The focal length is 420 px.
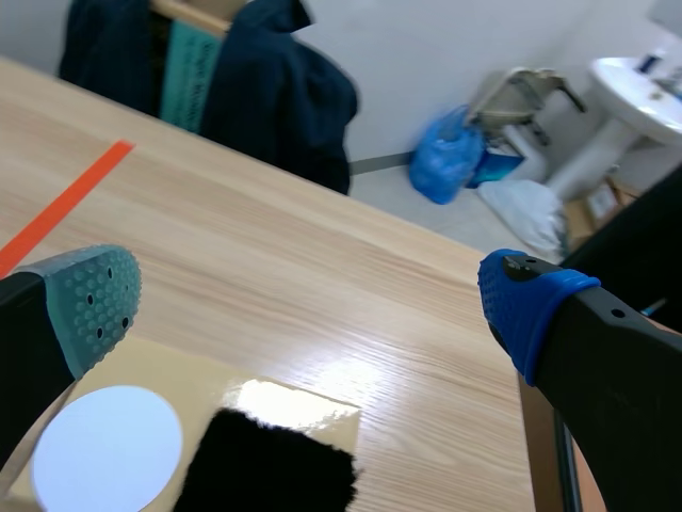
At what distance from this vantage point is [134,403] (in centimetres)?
23.6

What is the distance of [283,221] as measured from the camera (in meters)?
0.515

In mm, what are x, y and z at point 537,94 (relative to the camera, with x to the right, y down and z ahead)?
(872, -730, 1896)

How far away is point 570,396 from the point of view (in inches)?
3.21

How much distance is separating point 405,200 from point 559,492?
1.586 meters

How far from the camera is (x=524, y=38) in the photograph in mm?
1797

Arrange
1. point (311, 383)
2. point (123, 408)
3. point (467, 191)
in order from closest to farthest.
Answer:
point (123, 408), point (311, 383), point (467, 191)

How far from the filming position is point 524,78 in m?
1.824

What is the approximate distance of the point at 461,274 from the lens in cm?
57.0

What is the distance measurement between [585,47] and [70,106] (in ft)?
7.516

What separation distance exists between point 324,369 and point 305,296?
0.086 meters

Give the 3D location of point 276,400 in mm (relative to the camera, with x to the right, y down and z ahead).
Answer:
(-46, 95, 268)

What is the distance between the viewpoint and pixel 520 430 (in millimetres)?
447

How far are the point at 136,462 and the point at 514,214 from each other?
6.782 ft

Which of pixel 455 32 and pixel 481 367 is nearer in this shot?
pixel 481 367

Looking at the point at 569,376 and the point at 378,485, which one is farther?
the point at 378,485

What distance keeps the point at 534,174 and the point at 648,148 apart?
0.515 metres

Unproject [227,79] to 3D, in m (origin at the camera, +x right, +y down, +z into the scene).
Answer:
(-0.158, -0.230, 0.546)

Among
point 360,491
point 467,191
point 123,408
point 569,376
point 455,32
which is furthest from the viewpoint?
point 467,191

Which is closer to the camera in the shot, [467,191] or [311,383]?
[311,383]

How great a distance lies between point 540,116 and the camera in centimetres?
228.0

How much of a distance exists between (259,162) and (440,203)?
154.7 cm

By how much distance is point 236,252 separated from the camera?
0.461 meters
